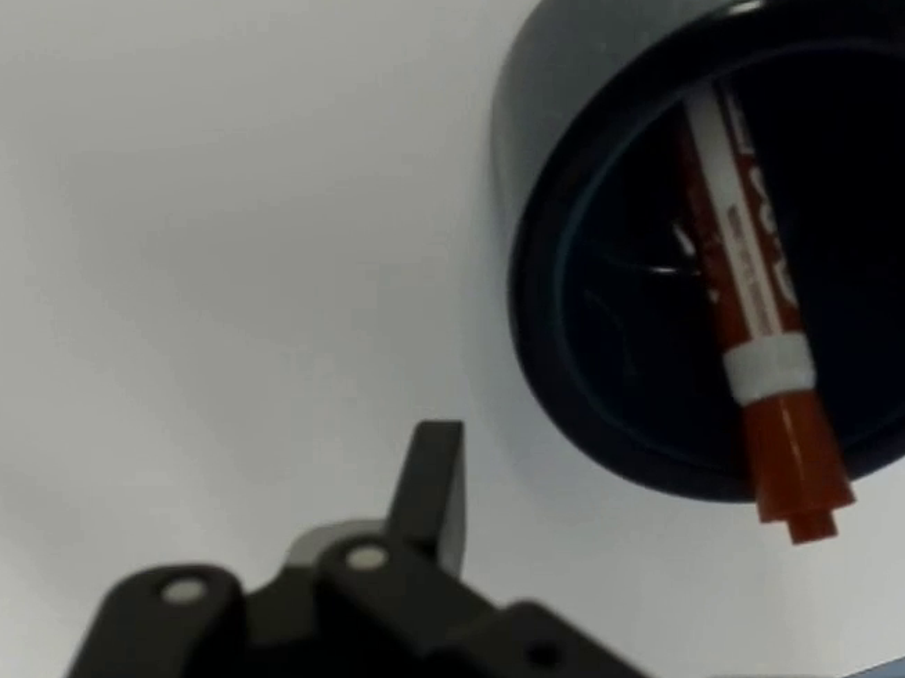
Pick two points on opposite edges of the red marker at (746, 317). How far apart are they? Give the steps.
True span ~ 1.6 cm
Endpoints: (716, 327), (797, 303)
Apparent span = sqrt((797 - 716)**2 + (327 - 303)**2) = 84 px
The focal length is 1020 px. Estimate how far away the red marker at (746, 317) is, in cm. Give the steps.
Depth = focal length * true span / apparent span = 1020 * 1.6 / 84 = 19.4 cm
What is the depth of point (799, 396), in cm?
19.4
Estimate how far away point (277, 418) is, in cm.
29.2
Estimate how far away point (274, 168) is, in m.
0.253
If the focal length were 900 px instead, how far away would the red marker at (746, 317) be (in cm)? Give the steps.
Depth = focal length * true span / apparent span = 900 * 1.6 / 84 = 17.1 cm
